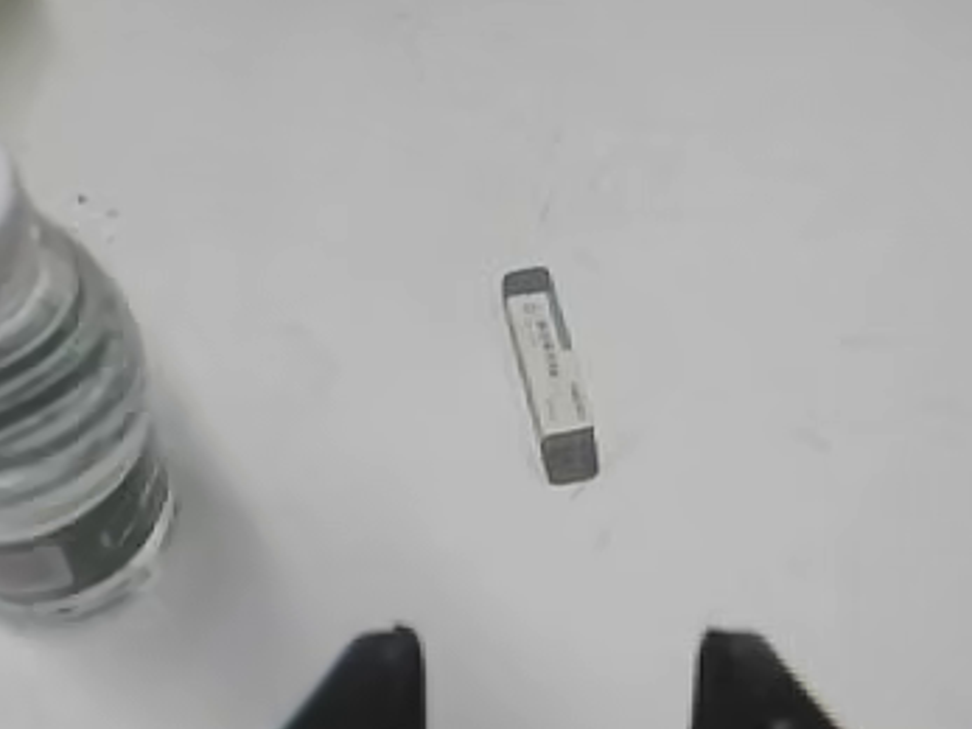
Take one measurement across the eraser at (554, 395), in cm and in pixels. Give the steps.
Real size ≈ 6.6 cm
Endpoints: (523, 269), (577, 484)
Size in the image = √((577 - 523)² + (484 - 269)²) = 222 px
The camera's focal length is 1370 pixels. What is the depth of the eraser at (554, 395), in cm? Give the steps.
Depth = focal length · real size / size in the image = 1370 · 6.6 / 222 = 40.7 cm
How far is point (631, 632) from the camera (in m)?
0.380
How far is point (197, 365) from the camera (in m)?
0.390
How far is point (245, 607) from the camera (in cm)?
36.5
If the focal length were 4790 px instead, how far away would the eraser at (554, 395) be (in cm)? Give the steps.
Depth = focal length · real size / size in the image = 4790 · 6.6 / 222 = 142.4 cm
